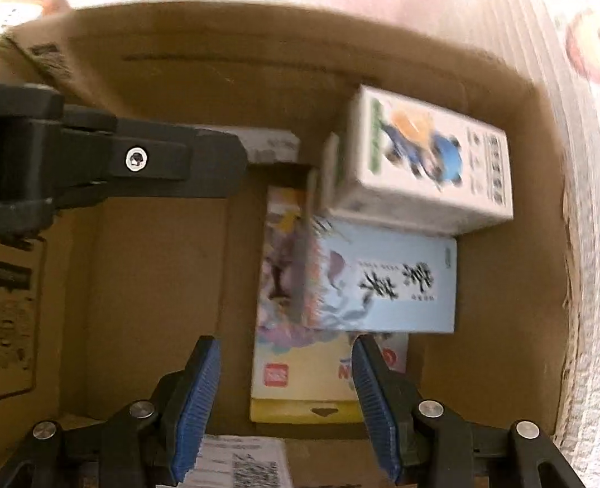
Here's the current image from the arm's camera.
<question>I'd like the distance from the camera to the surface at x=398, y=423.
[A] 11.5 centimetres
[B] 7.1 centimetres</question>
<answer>B</answer>
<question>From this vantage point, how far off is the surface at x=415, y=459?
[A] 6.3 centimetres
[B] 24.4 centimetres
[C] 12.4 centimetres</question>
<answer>A</answer>
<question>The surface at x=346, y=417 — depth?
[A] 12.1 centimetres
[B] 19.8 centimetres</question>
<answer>B</answer>
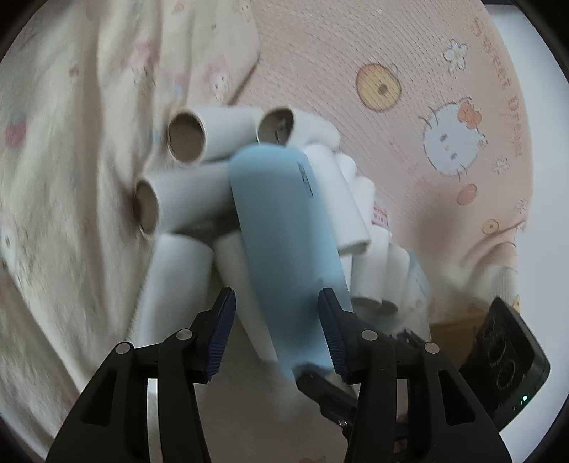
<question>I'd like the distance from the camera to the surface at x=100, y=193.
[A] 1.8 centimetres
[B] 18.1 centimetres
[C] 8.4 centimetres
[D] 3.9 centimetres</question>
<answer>C</answer>
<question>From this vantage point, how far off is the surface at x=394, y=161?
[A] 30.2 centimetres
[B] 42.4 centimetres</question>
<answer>A</answer>
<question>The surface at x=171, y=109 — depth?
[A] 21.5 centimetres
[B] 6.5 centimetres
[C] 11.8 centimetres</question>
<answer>C</answer>
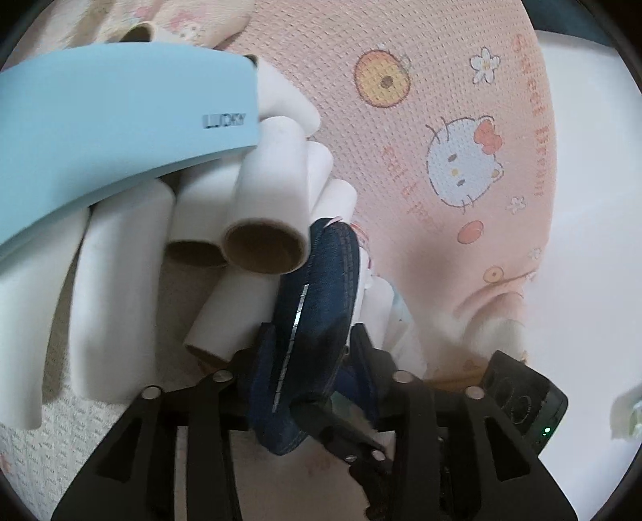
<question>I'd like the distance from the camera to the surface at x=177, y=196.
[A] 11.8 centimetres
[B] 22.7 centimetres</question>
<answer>A</answer>
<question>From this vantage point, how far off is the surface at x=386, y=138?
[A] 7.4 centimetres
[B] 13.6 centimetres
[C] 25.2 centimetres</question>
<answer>C</answer>
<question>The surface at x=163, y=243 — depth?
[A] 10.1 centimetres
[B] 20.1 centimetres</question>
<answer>A</answer>
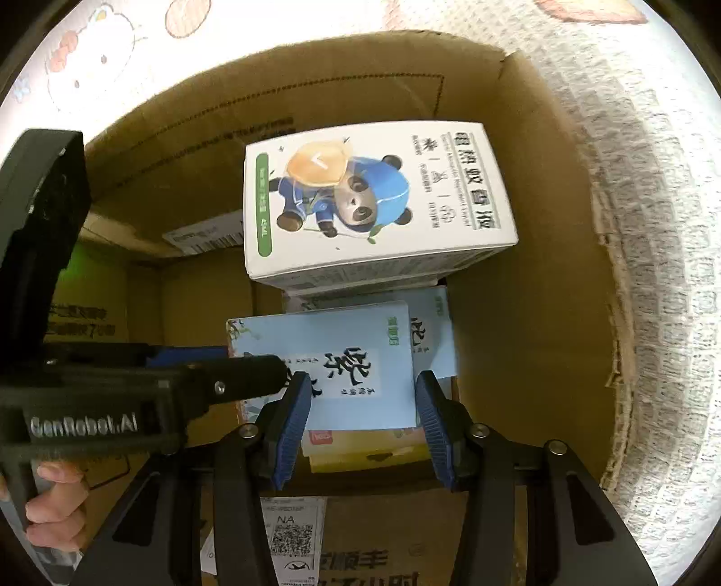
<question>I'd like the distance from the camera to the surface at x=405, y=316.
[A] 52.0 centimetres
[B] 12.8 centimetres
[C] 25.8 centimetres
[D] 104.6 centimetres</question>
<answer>B</answer>
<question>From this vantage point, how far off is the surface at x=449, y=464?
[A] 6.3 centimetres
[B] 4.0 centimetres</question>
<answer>A</answer>
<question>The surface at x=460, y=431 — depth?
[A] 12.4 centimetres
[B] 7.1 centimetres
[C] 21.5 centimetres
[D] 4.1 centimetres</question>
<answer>B</answer>
